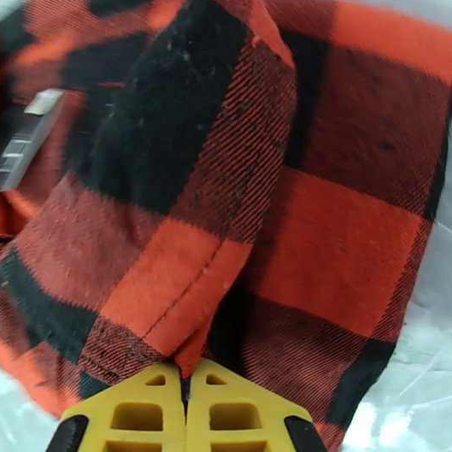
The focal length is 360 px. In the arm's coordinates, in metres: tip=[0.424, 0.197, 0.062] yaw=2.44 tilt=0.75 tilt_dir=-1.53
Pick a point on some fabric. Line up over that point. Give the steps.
Fabric: at (225, 200)
Going straight down, the gripper lands at: (233, 344)
Gap right in the picture ~ 0.010 m (measured in the arm's xy plane; from this camera angle, the point appears left of the landing spot)
Gap up in the picture ~ 0.047 m
Picture right, in the arm's axes = (cos(yaw), sin(yaw)) = (cos(2.44), sin(2.44)) = (-0.764, 0.645)
Picture up, in the arm's axes = (-sin(yaw), cos(yaw)) = (-0.645, -0.764)
Move = gap right * picture right + gap up * picture up = 0.010 * (-0.764, 0.645) + 0.047 * (-0.645, -0.764) = (-0.038, -0.029) m
Target = tip + move = (0.424, 0.197) + (-0.038, -0.029) = (0.386, 0.168) m
Length of the move = sqrt((-0.038)**2 + (-0.029)**2) = 0.048 m
Lined up before the move (within 0.02 m)? 0.048 >= 0.02, so no
